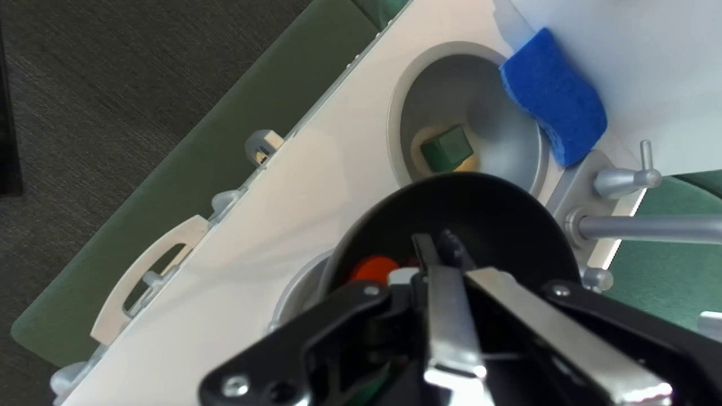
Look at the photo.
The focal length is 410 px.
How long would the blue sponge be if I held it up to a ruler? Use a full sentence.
A ruler laid along the blue sponge would read about 11.0 cm.
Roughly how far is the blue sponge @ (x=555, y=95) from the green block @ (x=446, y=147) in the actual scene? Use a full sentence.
The real-world distance between the blue sponge and the green block is approximately 10.0 cm.
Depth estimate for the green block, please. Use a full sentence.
The green block sits 37.7 cm from the camera.
